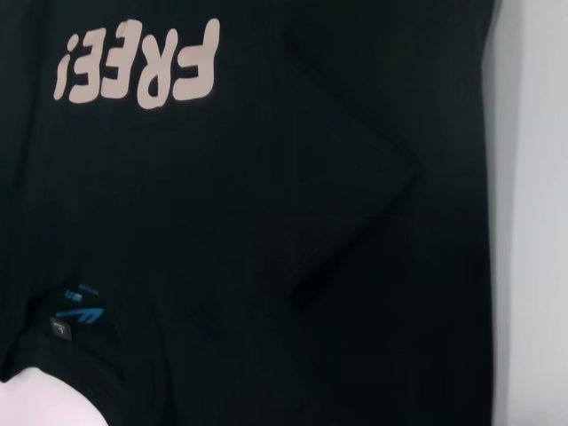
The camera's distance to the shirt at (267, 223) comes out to two hundred sixty-eight millimetres.
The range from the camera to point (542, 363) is one hundred ninety-one millimetres.
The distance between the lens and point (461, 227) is two hundred thirteen millimetres.
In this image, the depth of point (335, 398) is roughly two hundred thirty-two millimetres.
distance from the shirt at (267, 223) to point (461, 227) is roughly ninety-six millimetres
